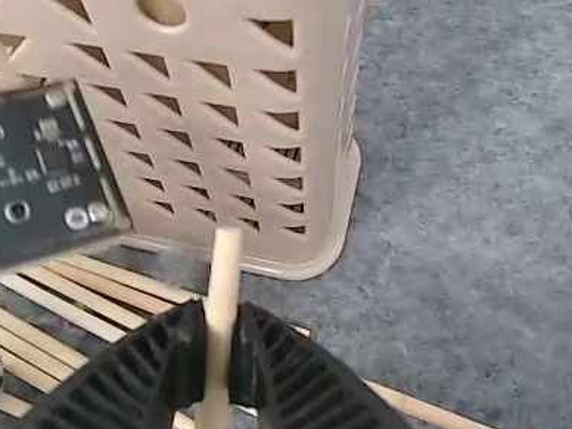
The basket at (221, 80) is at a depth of 0.156 m.
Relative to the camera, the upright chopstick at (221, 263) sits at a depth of 0.138 m.
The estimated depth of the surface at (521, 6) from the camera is 0.308 m.
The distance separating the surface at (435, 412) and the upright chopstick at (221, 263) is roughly 0.116 m.
